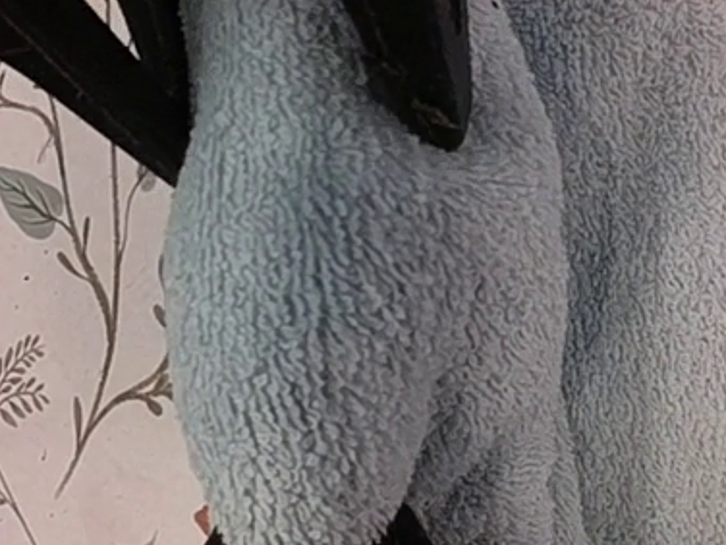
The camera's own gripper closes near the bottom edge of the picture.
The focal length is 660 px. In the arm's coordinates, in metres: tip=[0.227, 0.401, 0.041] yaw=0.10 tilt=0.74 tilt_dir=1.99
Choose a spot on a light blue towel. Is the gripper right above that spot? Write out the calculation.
Light blue towel: pixel (371, 341)
Going straight down, the gripper lands at: (362, 491)
Gap right in the image ≈ 0.014 m
Gap up in the image ≈ 0.030 m
Image right, in the arm's axes = (cos(yaw), sin(yaw)) = (cos(0.10), sin(0.10)) = (0.995, 0.100)
Image up, in the arm's axes = (-sin(yaw), cos(yaw)) = (-0.100, 0.995)
Move = gap right · image right + gap up · image up = 0.014 · (0.995, 0.100) + 0.030 · (-0.100, 0.995) = (0.011, 0.031) m
Target = tip + move = (0.227, 0.401) + (0.011, 0.031) = (0.238, 0.432) m
Length of the move = √(0.011² + 0.031²) = 0.033 m
Lined up (within 0.02 m)? 0.033 ≥ 0.02, so no
